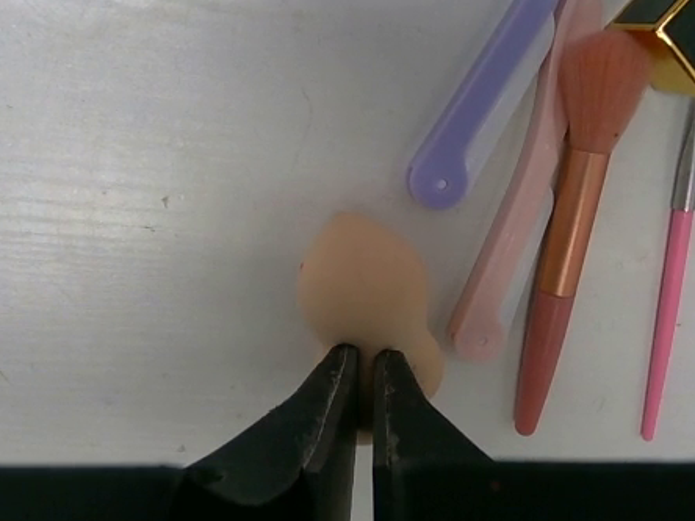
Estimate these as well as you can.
- Going by depth from the camera, is point (598, 274) the nearer one relative to point (291, 426)?
- no
- From the camera's viewpoint, is point (163, 395) closer in than point (262, 2)?
- no
- Need depth of point (279, 202) from the camera.
- About 15.5 cm from the camera.
- How far is point (279, 202) to point (291, 426)?
- Looks like 7.3 cm.
